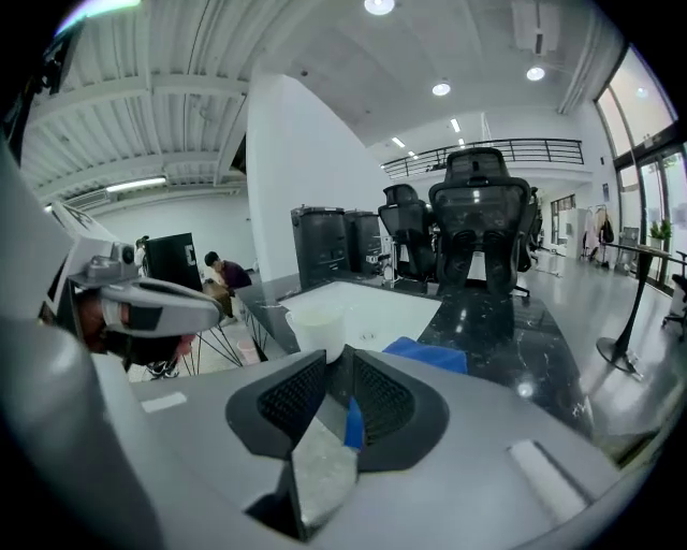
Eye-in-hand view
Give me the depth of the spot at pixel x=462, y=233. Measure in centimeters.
76.0 centimeters from the camera.
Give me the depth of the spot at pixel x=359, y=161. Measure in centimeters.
260.7 centimeters from the camera.
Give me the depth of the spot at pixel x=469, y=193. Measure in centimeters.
61.1 centimeters from the camera.
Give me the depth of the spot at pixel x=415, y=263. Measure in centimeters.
132.4 centimeters from the camera.
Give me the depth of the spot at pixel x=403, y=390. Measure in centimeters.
6.2 centimeters from the camera.
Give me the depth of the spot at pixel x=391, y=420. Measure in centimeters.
6.6 centimeters from the camera.
